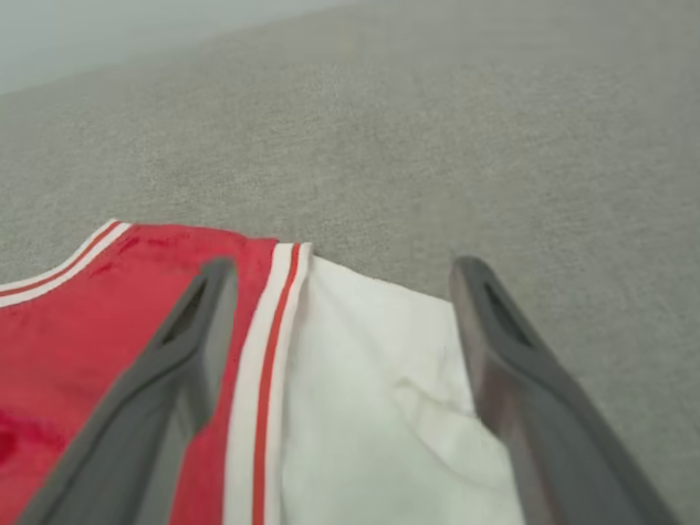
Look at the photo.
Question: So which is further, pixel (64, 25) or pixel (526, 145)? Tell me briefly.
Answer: Pixel (64, 25).

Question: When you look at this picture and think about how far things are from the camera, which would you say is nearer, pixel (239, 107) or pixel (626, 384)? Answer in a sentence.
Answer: It's pixel (626, 384).

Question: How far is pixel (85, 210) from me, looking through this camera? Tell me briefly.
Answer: About 28.9 cm.

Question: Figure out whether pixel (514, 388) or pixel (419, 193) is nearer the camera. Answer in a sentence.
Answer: It looks like pixel (514, 388) is nearer.

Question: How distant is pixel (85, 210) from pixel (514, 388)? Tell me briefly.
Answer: Roughly 27.2 cm in a straight line.

